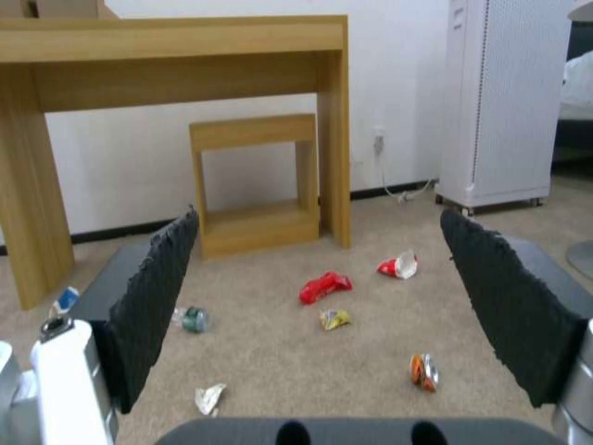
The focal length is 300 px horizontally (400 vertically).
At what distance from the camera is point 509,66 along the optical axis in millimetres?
1503

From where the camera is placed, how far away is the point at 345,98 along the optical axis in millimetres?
1283

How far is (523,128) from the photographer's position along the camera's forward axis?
1589 mm

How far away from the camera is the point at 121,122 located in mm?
1670

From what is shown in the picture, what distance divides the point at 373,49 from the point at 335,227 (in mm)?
1012

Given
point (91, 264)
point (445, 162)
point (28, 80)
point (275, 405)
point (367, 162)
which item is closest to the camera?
point (275, 405)

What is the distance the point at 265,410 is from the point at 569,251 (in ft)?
4.50

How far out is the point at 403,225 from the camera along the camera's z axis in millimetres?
1617

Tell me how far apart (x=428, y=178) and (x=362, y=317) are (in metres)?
1.53

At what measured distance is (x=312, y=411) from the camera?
687mm

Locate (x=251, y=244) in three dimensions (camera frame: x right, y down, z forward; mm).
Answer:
(-225, 85, 1464)

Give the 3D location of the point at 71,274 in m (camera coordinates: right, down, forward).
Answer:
(-1.071, 0.188, 1.394)

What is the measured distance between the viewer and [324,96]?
4.900 feet

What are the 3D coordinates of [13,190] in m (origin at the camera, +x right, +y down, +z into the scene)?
(-1.067, -0.089, 1.102)

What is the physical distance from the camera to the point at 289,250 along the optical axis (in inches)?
56.99

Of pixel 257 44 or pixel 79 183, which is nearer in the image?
pixel 257 44

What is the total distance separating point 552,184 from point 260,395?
7.907 feet

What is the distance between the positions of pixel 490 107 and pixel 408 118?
1.959ft

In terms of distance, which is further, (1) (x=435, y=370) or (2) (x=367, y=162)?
(2) (x=367, y=162)

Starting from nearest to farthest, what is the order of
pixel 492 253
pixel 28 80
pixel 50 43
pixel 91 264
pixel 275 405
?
1. pixel 492 253
2. pixel 275 405
3. pixel 50 43
4. pixel 28 80
5. pixel 91 264

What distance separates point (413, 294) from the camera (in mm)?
1060

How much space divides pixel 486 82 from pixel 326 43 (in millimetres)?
893
